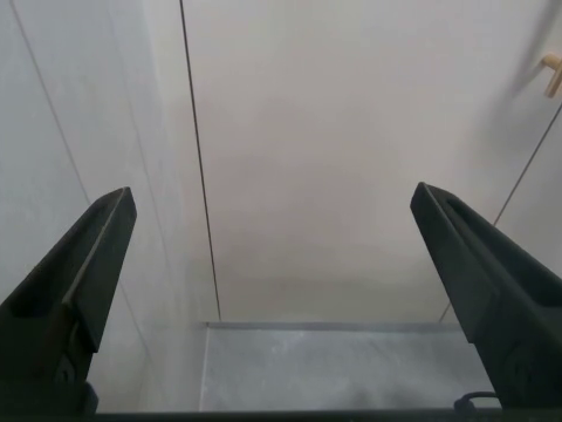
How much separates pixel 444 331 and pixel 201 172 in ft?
1.834

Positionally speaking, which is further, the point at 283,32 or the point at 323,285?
the point at 323,285

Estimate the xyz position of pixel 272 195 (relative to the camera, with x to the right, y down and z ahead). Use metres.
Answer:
(-0.013, -0.022, 0.537)

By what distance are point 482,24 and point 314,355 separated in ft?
1.793

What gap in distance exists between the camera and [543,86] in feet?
1.469

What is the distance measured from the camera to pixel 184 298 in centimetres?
58.4

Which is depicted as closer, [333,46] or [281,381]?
[333,46]

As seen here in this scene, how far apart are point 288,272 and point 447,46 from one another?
1.270 ft

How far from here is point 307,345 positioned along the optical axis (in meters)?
0.695

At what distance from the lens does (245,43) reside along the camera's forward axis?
40.5 cm

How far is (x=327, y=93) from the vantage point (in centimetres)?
44.5

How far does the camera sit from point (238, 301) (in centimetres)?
69.3

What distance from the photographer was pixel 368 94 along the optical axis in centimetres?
44.8

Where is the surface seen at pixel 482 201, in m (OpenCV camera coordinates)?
(0.276, -0.013, 0.548)

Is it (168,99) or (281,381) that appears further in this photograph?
(281,381)

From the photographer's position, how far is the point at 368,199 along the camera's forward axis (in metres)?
0.544

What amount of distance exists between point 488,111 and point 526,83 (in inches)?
1.72

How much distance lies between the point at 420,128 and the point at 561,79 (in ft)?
0.462

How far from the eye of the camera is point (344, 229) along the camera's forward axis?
57.8cm

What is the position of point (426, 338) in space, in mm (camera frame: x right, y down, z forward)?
(272, 239, 736)

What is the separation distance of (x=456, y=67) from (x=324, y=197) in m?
0.218
